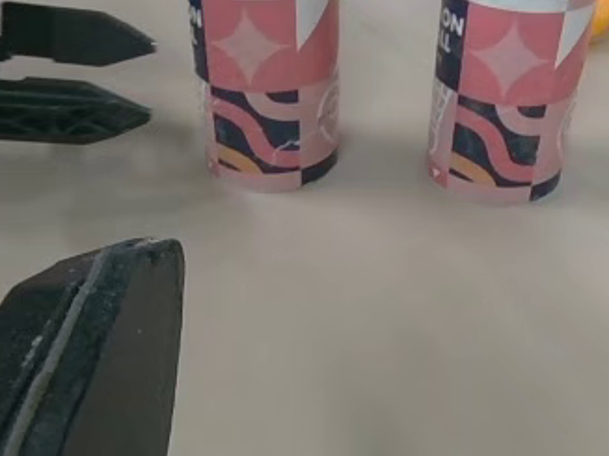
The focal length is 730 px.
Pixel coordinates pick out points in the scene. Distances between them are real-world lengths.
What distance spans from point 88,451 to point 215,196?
27.4 cm

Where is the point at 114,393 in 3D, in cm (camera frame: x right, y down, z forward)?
(-1.8, 1.6, 7.2)

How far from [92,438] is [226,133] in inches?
10.81

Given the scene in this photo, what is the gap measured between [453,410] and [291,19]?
0.546 ft

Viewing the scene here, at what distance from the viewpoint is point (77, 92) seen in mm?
311

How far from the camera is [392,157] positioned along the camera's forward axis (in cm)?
36.1

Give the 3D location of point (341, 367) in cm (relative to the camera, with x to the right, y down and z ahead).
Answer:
(1.3, 4.7, 25.0)

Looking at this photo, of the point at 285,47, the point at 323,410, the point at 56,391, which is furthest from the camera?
the point at 285,47

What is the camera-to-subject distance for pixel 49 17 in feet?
1.213

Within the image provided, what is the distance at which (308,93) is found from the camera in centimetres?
32.1

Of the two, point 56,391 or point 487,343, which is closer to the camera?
point 56,391

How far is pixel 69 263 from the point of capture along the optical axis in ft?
0.273

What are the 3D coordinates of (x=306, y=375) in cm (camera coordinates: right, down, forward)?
(0.1, 4.8, 24.7)

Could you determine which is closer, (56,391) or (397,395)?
(56,391)

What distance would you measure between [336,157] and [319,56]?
5.7 cm

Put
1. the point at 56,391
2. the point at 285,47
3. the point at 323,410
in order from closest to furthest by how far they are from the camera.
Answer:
the point at 56,391
the point at 323,410
the point at 285,47

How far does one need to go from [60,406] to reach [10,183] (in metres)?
0.310

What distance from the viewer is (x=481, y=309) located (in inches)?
10.64

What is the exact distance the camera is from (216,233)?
31.4 centimetres

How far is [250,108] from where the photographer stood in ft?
1.054

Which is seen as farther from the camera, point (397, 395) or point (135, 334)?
point (397, 395)

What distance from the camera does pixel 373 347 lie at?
0.843ft

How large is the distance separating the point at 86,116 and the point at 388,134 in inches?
5.88
